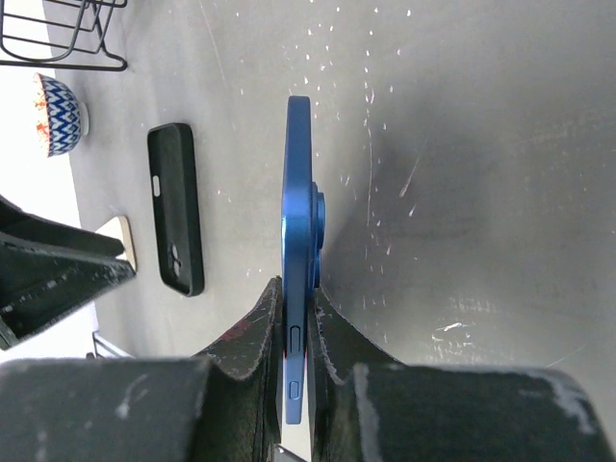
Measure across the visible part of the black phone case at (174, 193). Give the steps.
True size ≈ 15.7 cm
Endpoints: (168, 124), (183, 293)
Apparent size = √((183 - 168)² + (293 - 124)²) = 170 px
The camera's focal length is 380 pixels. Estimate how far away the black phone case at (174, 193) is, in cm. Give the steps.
Distance from the camera = focal length × true size / apparent size = 380 × 15.7 / 170 = 35.1 cm
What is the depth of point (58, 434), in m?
0.030
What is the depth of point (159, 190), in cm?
37.9
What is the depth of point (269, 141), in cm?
23.4
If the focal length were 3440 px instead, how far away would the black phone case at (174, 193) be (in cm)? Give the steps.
Distance from the camera = focal length × true size / apparent size = 3440 × 15.7 / 170 = 317.7 cm
